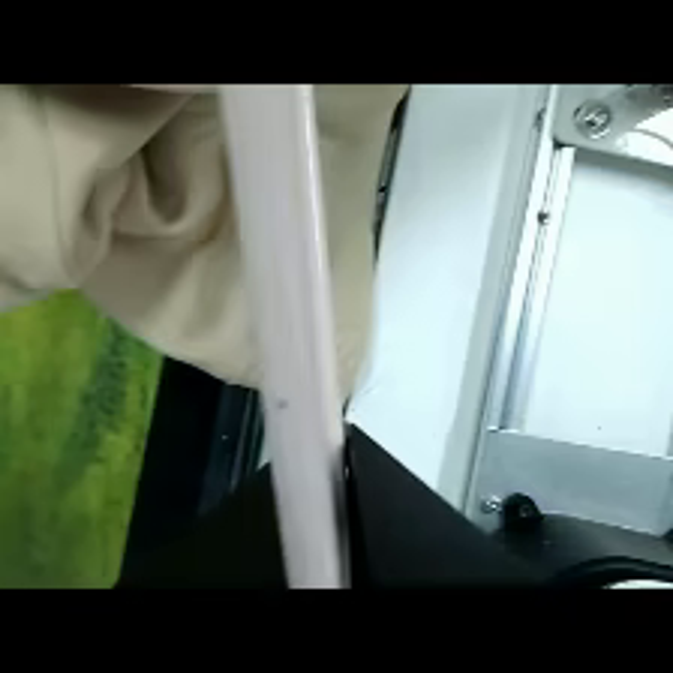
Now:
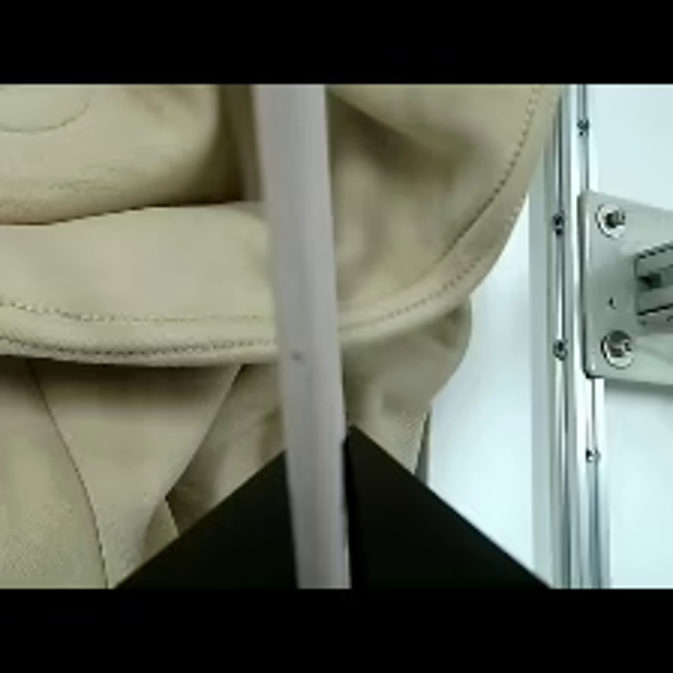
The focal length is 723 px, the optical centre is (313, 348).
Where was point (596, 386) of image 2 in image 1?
[560, 153]
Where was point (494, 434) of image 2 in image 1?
[452, 190]
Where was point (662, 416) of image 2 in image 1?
[645, 196]
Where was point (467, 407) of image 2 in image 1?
[428, 163]
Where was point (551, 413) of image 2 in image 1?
[516, 178]
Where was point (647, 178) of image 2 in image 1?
out of view
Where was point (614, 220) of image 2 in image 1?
out of view
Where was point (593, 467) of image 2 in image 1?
[546, 229]
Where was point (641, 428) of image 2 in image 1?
[617, 204]
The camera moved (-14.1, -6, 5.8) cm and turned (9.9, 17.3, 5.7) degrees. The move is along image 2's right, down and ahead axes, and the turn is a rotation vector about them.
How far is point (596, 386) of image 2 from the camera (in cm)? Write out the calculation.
Match in image 1: (560, 153)
Lens distortion: small
Corrected for the turn = (560, 153) rotated by (-9.9, -17.3, -5.7) degrees = (316, 278)
Parallax in x = 316 − 596 = -280 px
Pixels from centre = 316 − 313 = 3 px
Depth = (focal length × move right − pixels from centre × move ahead) / parallax = (723 × (-14.1) − 3 × 5.8) / (-280) = (-10194.3 − 17.4) / (-280) = -10211.7 / (-280) = 36.5 cm
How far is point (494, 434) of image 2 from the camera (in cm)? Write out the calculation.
Match in image 1: (452, 190)
Lens distortion: small
Corrected for the turn = (452, 190) rotated by (-9.9, -17.3, -5.7) degrees = (221, 317)
Parallax in x = 221 − 494 = -273 px
Pixels from centre = 221 − 313 = -92 px
Depth = (focal length × move right − pixels from centre × move ahead) / parallax = (723 × (-14.1) − (-92) × 5.8) / (-273) = (-10194.3 − (-533.6)) / (-273) = -9660.7 / (-273) = 35.4 cm
